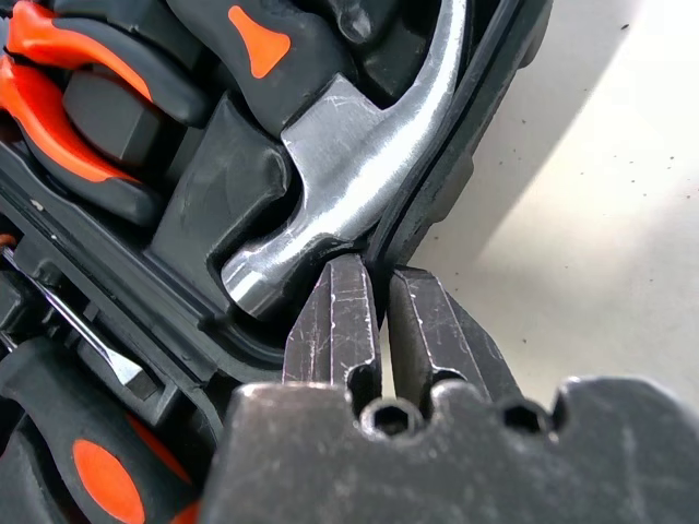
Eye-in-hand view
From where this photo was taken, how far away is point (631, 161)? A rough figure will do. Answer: 12 centimeters or so.
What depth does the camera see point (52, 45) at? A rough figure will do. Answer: Roughly 12 centimeters from the viewpoint.
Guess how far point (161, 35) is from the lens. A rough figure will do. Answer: I'd estimate 11 centimeters.
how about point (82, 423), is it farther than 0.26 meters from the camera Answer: No.
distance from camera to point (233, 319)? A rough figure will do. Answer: Maybe 11 centimeters.
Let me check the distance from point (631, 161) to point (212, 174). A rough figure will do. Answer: Somewhere around 12 centimeters.
